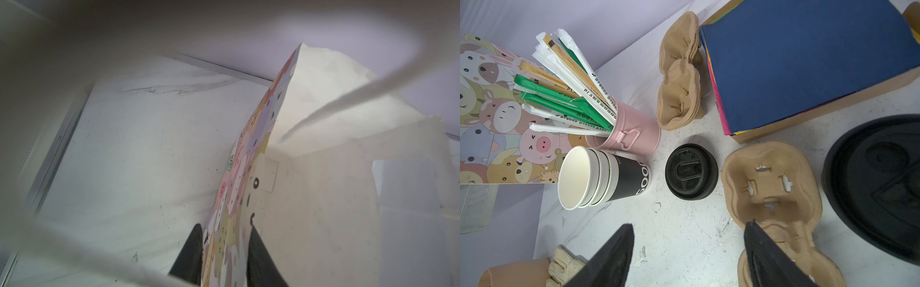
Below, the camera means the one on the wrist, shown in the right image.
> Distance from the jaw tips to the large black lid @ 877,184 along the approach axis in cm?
Around 1.9 centimetres
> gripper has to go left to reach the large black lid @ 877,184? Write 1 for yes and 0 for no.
0
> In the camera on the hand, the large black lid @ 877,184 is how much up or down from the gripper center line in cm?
Up by 1.8 centimetres
